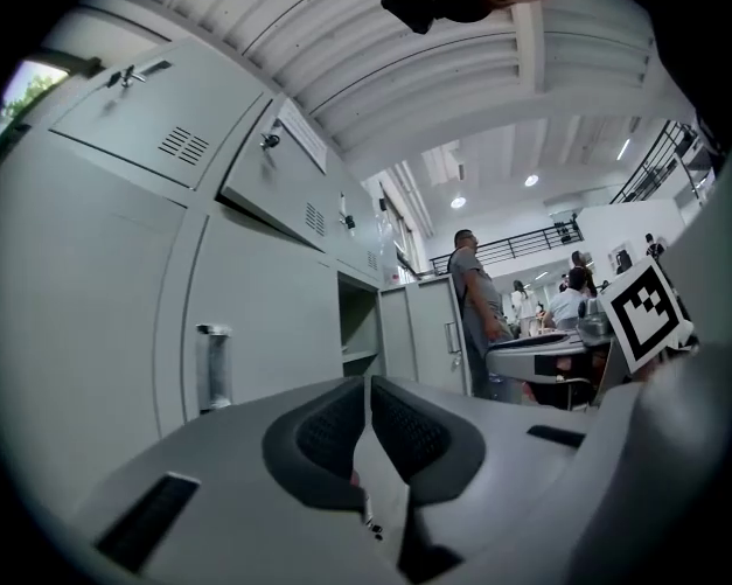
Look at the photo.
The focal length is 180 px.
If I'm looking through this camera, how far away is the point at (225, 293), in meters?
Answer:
0.190 m
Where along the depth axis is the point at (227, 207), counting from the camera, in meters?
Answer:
0.208 m
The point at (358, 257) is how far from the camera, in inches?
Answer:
21.8 in
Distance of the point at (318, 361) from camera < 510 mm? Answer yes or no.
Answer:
yes
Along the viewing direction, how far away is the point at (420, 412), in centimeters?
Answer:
6.5 cm
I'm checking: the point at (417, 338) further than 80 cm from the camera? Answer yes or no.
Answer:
no
